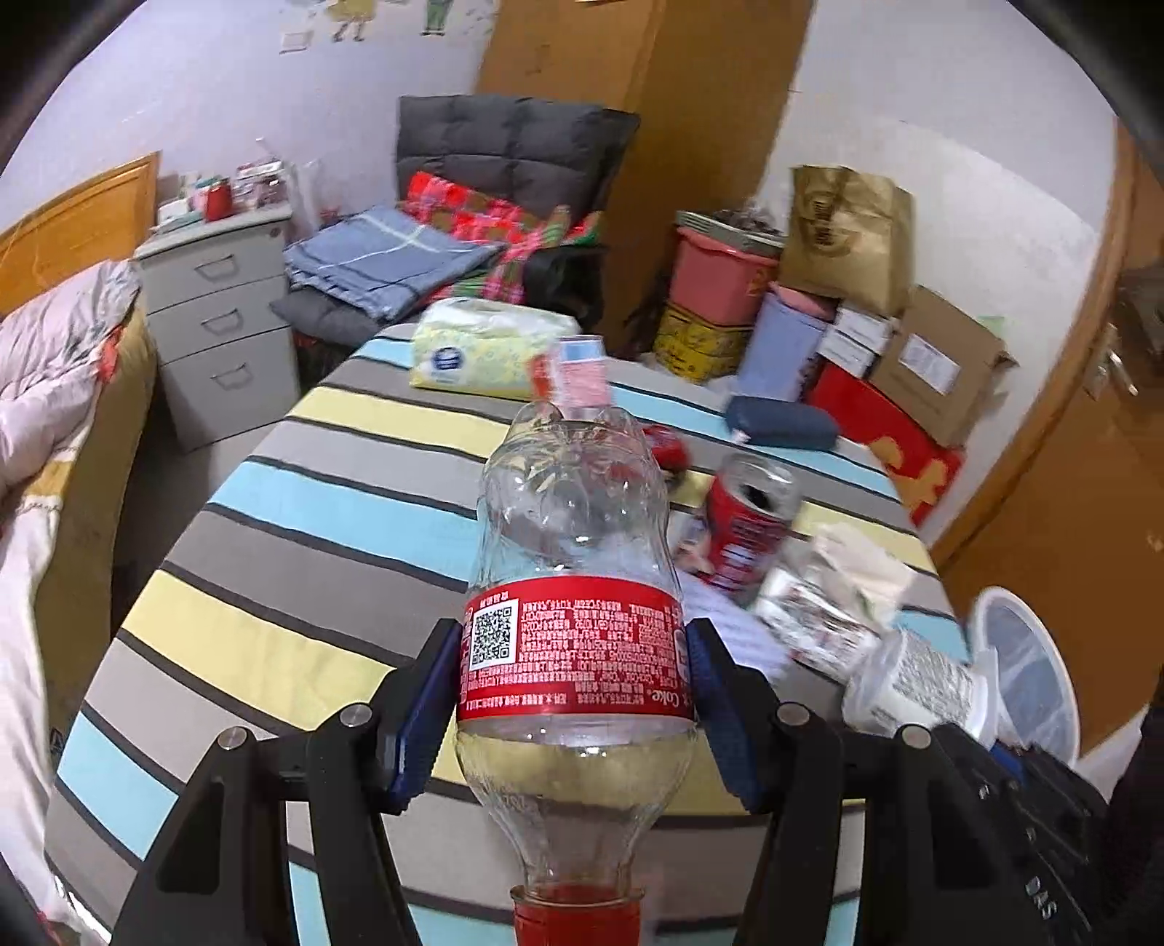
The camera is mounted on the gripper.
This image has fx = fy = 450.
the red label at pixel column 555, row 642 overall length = 5 cm
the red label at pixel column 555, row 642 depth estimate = 9 cm
